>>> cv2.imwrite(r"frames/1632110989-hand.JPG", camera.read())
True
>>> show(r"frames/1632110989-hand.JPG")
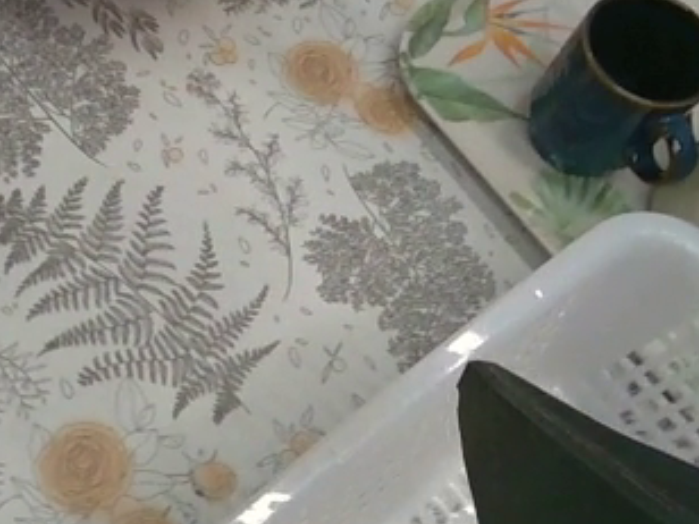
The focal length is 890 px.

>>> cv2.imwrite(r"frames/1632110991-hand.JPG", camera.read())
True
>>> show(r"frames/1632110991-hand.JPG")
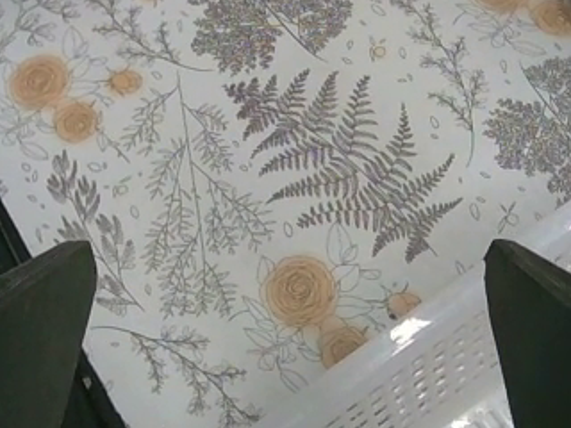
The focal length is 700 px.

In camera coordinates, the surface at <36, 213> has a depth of 16.2 inches.
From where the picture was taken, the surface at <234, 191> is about 16.1 inches away.
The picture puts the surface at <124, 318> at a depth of 15.2 inches.
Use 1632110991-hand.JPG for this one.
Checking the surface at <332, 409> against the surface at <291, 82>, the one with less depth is the surface at <332, 409>.
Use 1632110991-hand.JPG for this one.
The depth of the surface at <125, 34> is 17.8 inches.
